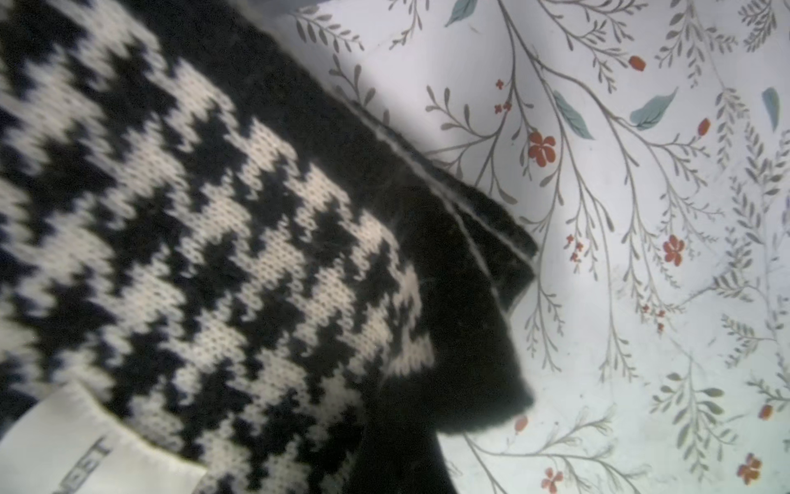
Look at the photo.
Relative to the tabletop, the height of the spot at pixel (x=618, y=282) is 0 centimetres.
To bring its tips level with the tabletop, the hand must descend 3 centimetres.
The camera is 12 centimetres above the tabletop.
